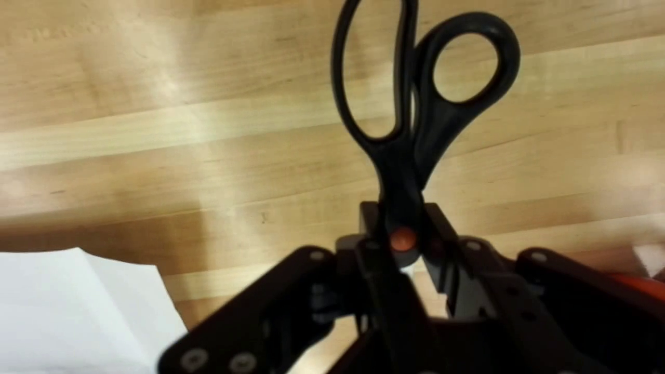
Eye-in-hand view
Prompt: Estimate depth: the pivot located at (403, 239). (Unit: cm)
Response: 15.7 cm

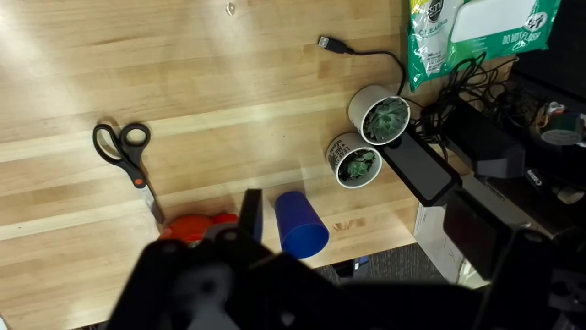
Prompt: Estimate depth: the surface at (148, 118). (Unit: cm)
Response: 46.0 cm

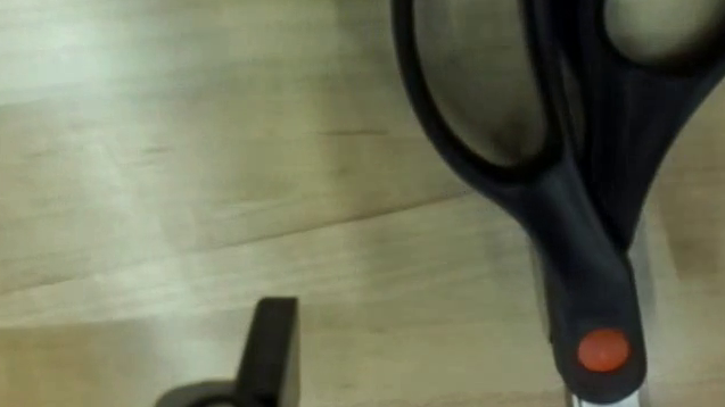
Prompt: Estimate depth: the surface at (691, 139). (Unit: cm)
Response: 17.3 cm

